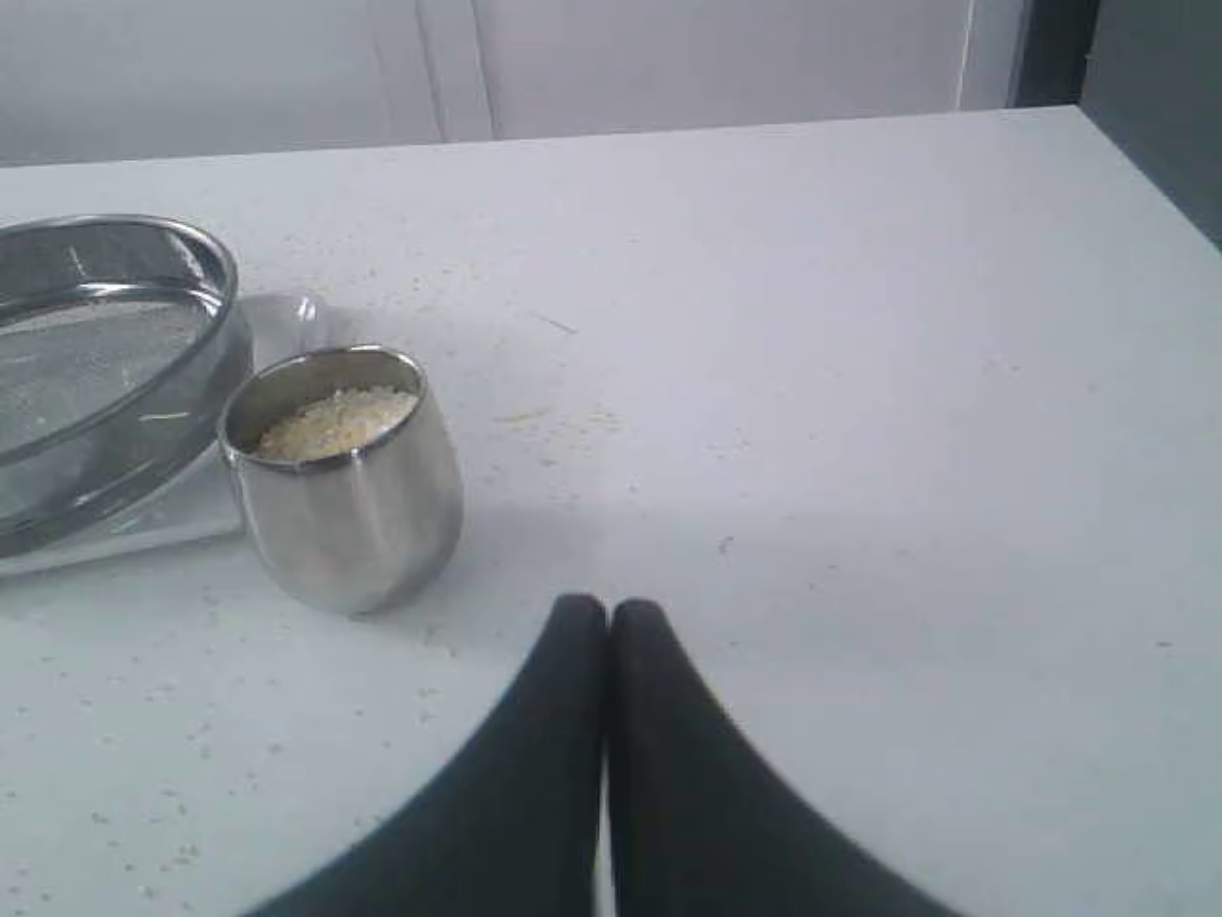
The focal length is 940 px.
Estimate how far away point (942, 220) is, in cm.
54.7
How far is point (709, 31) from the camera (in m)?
1.096
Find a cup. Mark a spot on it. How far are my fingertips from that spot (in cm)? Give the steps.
Where the fingertips would meet: at (604, 669), depth ≈ 12.0 cm
Cup: at (356, 488), depth ≈ 29.7 cm
Ahead = object depth − fingertip depth = 29.7 − 12.0 = 17.7 cm
Right of the fingertips ≈ -7.9 cm
Down from the fingertips ≈ -1.0 cm
Total distance = √(ahead² + right² + down²) = √(17.7² + (-7.9)² + (-1.0)²) = 19.4 cm
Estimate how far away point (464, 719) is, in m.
0.302
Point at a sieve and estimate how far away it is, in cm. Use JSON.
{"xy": [107, 363], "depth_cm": 48.5}
